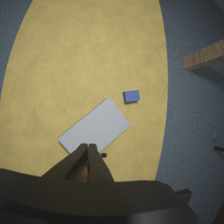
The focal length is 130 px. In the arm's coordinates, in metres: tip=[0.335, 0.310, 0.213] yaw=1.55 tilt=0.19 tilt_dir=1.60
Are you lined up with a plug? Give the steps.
Plug: pixel (103, 155)
Where the gripper would land: (79, 127)
Error right in the picture ≈ 0.088 m
Error up in the picture ≈ -0.105 m
Picture right, in the arm's axes = (cos(yaw), sin(yaw)) = (cos(1.55), sin(1.55)) = (0.021, 1.000)
Picture up, in the arm's axes = (-sin(yaw), cos(yaw)) = (-1.000, 0.021)
Move = error right × picture right + error up × picture up = 0.088 × (0.021, 1.000) + (-0.105) × (-1.000, 0.021) = (0.107, 0.086) m
Goal = tip + move = (0.335, 0.310) + (0.107, 0.086) = (0.442, 0.396) m
Length of the move = √(0.107² + 0.086²) = 0.137 m
Lined up (within 0.02 m)? 0.137 ≥ 0.02, so no
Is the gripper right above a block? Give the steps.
Block: pixel (131, 95)
Where the gripper would land: (79, 127)
Error right in the picture ≈ 0.184 m
Error up in the picture ≈ 0.110 m
Picture right, in the arm's axes = (cos(yaw), sin(yaw)) = (cos(1.55), sin(1.55)) = (0.021, 1.000)
Picture up, in the arm's axes = (-sin(yaw), cos(yaw)) = (-1.000, 0.021)
Move = error right × picture right + error up × picture up = 0.184 × (0.021, 1.000) + 0.110 × (-1.000, 0.021) = (-0.106, 0.186) m
Goal = tip + move = (0.335, 0.310) + (-0.106, 0.186) = (0.229, 0.496) m
Length of the move = √((-0.106)² + 0.186²) = 0.214 m
Lined up (within 0.02 m)? 0.214 ≥ 0.02, so no
